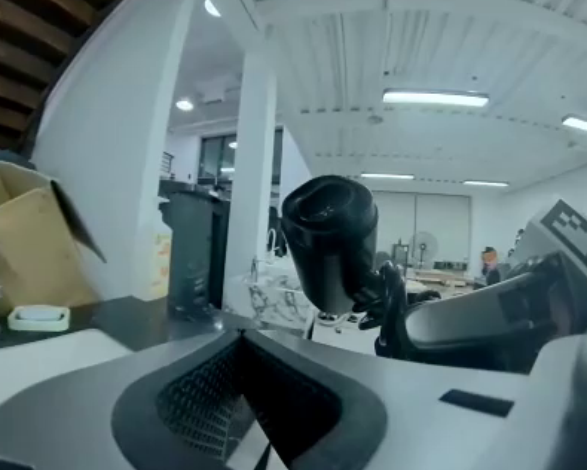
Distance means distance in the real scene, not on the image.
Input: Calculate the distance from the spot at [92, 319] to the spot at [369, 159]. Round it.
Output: About 482 centimetres apart.
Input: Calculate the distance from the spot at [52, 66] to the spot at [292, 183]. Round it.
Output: About 461 centimetres apart.
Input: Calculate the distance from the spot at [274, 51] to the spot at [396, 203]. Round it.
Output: About 424 centimetres apart.
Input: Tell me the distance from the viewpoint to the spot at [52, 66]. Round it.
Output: Close to 77 centimetres.
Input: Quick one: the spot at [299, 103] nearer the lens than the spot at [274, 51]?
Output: No.
